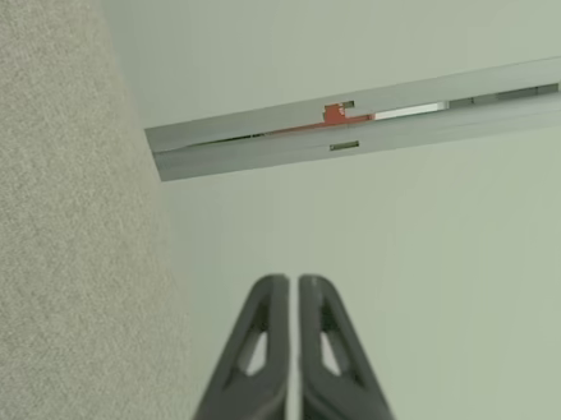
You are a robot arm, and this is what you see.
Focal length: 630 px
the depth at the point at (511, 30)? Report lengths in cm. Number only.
70.5
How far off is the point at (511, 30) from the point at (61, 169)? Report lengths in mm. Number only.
569
